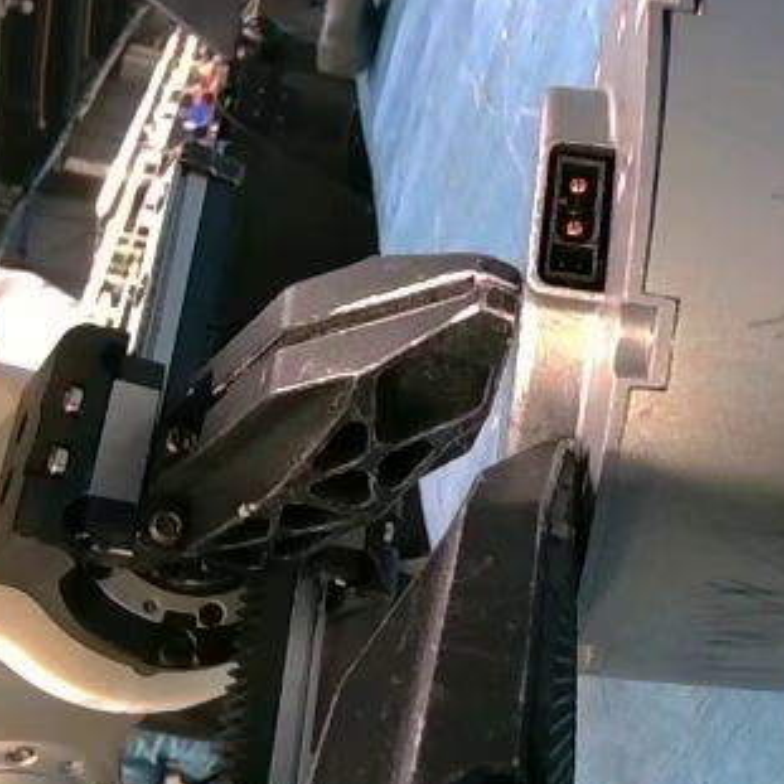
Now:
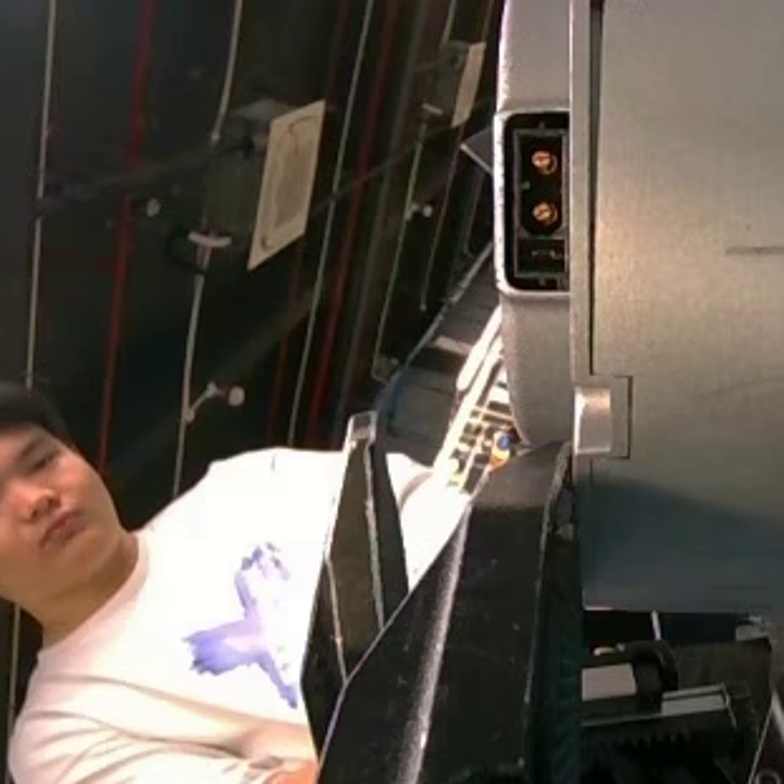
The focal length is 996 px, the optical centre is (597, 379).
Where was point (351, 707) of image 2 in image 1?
on the gripper
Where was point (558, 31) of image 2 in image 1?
moved
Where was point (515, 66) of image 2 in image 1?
moved
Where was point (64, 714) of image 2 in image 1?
out of view
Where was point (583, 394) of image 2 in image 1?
moved
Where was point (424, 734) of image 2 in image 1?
on the gripper
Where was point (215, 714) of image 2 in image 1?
out of view
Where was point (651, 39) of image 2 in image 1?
moved
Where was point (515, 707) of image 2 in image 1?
on the gripper
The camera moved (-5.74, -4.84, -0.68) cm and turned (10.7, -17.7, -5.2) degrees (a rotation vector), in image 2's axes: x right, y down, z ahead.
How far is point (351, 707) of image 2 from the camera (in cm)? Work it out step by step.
Same point in image 1: it moves with the camera, so can't triangulate
Estimated depth ≈ 6.5 cm
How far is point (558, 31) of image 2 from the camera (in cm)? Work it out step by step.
Same point in image 1: it moved, so can't triangulate
Estimated depth ≈ 9.3 cm
